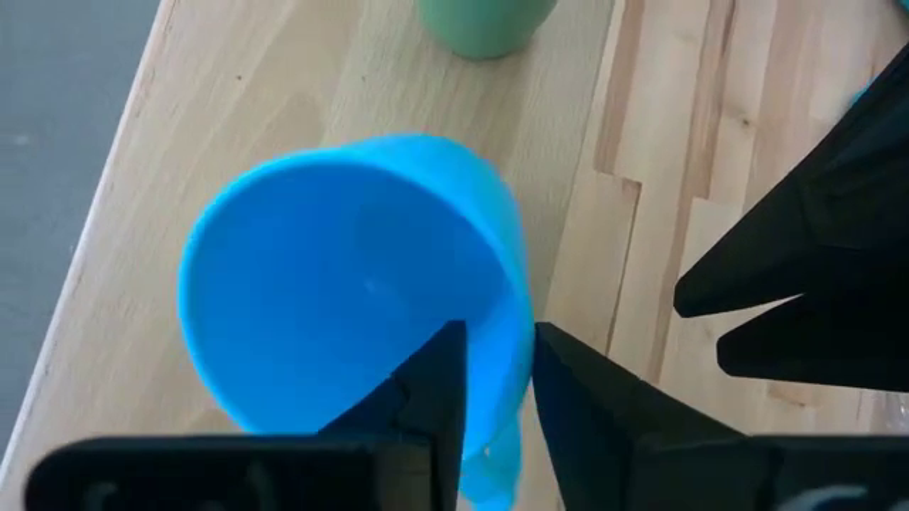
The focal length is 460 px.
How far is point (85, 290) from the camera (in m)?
0.191
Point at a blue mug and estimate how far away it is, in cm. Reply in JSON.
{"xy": [355, 284], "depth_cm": 15.1}
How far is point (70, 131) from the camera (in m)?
1.063
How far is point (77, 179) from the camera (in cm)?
105.3
